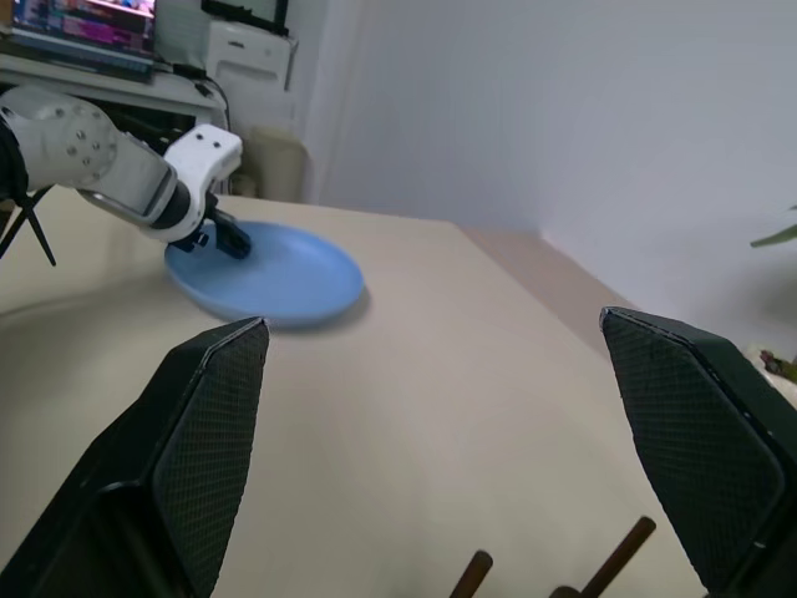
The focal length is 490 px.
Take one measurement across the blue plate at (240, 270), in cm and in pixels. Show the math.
Real size ~ 18.7 cm
Opposite edges: (166, 260), (363, 287)
Apparent size = sqrt((363 - 166)**2 + (287 - 260)**2) = 199 px
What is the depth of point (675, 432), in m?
0.076
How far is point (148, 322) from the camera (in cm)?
39.0
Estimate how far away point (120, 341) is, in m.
0.362
